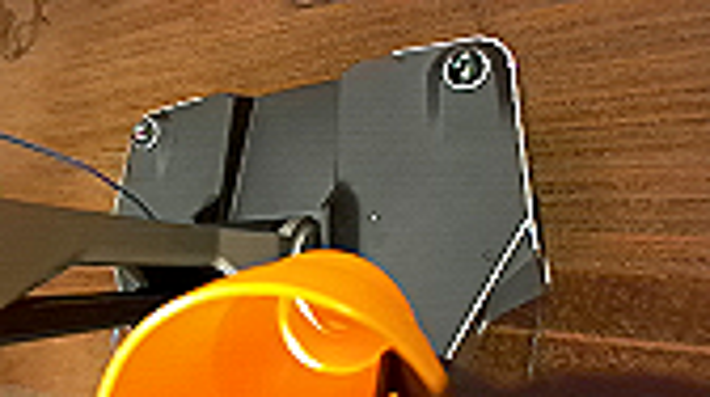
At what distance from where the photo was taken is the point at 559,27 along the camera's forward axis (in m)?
0.58

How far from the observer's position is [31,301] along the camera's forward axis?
0.24 meters

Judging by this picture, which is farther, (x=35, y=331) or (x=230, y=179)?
(x=230, y=179)

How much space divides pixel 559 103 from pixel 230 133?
1.666 feet

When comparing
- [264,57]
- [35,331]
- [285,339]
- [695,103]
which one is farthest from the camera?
[264,57]

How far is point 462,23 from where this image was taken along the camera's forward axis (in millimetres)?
644

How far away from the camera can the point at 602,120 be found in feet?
1.85

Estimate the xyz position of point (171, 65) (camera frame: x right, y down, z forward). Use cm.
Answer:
(-49.1, -35.9, 102.5)

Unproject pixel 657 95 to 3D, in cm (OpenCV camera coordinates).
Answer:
(45.0, -15.4, 56.5)

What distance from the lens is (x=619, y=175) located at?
0.56m

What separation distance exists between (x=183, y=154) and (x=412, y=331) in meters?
0.60

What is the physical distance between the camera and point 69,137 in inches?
44.78

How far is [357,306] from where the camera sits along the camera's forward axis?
0.11 meters

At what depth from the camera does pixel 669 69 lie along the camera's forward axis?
570mm

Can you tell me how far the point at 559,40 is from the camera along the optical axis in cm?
57.5

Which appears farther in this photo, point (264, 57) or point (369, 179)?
point (264, 57)

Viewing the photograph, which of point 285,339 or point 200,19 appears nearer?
point 285,339

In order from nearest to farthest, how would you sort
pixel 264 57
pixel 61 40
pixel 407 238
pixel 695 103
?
pixel 407 238, pixel 695 103, pixel 264 57, pixel 61 40

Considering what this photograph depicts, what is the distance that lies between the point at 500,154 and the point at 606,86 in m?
0.27

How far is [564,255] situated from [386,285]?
495 mm

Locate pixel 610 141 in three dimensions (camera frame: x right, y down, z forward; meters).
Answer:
(0.379, -0.085, 0.563)

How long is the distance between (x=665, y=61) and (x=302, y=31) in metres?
0.66

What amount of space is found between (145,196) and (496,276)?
558 millimetres
